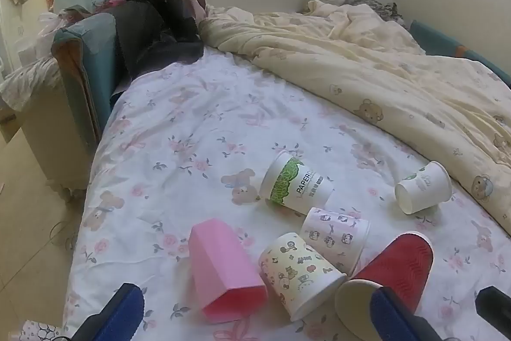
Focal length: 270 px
120 millimetres of clearance, enough for the pink plastic cup at (222, 275)? Write 1 for yes and 0 for no.
1
Tell me the distance between the camera and the white printed cup at (335, 236). I need it in millimeters. Leave out the unit.
275
Would the green-and-white paper cup at (296, 184) make it through a 83 millimetres-wide passage? Write 1 for yes and 0 for no.
1
Roughly how far is the white printed cup at (335, 236) from the plain white cup at (424, 188) in the actual scene in millimeters? Leave out the unit.
194
Say which is more distant from the camera: the pink plastic cup at (222, 275) or the plain white cup at (424, 188).
plain white cup
What is the real-world size of the pink plastic cup at (222, 275) at its longest in millimeters? Leave out the unit.
108
what is distance of the floral bed sheet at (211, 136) to the camera
I need it in millimeters. Leave out the unit.
444
Which is nearer in depth, the yellow cartoon cup at (298, 275) or the green-and-white paper cup at (296, 184)?
yellow cartoon cup
